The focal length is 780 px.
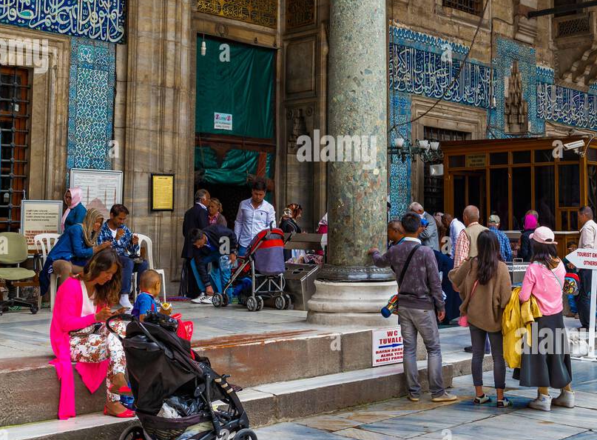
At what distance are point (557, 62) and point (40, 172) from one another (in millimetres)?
11639

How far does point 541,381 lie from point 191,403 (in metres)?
2.67

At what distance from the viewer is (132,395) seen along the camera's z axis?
4245mm

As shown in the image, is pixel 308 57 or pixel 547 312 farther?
pixel 308 57

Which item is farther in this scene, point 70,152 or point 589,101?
point 589,101

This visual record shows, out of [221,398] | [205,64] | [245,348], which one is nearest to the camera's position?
[221,398]

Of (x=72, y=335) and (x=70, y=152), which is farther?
(x=70, y=152)

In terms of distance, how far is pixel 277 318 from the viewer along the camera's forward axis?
680cm

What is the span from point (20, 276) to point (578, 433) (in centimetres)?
530

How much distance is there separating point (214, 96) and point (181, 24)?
56.0 inches

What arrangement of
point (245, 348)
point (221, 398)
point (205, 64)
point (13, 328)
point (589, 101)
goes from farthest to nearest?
point (589, 101) > point (205, 64) > point (13, 328) > point (245, 348) > point (221, 398)

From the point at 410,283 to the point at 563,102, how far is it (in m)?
12.0

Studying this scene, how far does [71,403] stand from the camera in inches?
171

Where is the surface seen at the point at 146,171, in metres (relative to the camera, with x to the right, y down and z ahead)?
(-1.84, -0.59, 9.48)

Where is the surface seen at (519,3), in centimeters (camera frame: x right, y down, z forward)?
(443, -434, 1520)

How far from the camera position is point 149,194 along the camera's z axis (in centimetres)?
948

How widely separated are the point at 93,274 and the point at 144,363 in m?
0.86

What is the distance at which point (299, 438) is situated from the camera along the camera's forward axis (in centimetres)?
470

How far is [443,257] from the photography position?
9346mm

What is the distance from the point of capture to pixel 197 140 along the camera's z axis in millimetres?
10957

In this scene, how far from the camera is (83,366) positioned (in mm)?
4383

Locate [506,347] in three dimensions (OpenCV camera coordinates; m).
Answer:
(1.51, 0.92, 5.63)

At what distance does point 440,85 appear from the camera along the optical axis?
13693 millimetres
